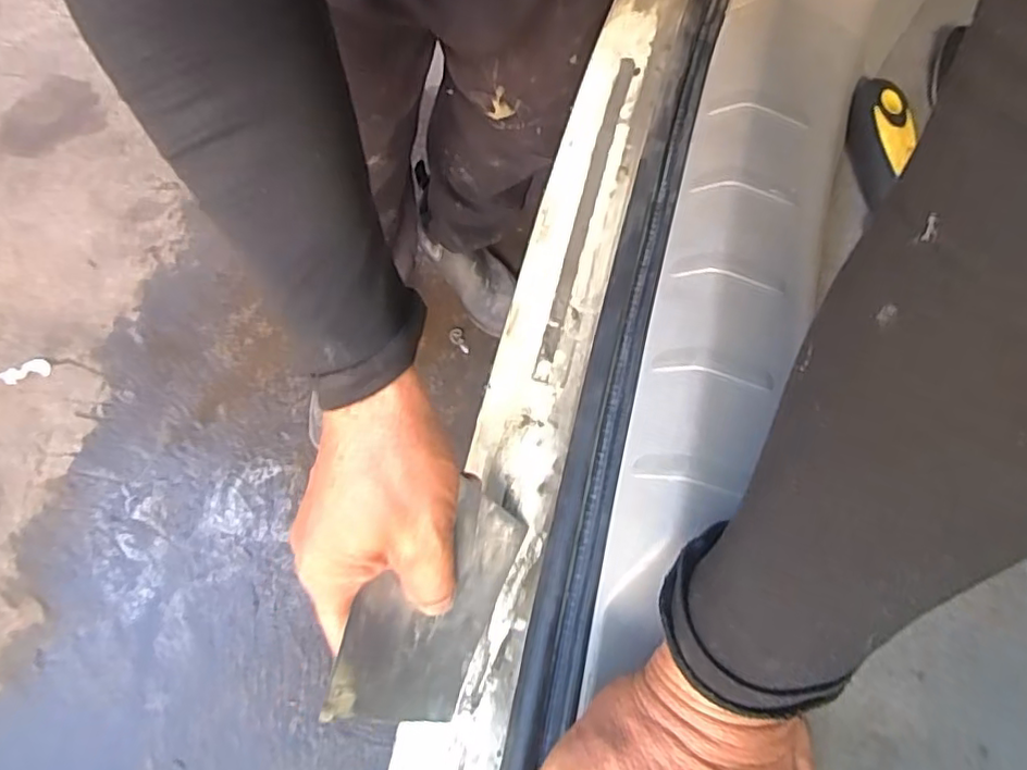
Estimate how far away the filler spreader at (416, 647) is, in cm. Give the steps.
Endpoints: (473, 475), (372, 720)
Actual span ≈ 12.6 cm
Span in the image = √((473 - 372)² + (720 - 475)²) = 265 px
Focal length ≈ 650 px
Distance = focal length · actual span / span in the image = 650 · 12.6 / 265 = 30.9 cm
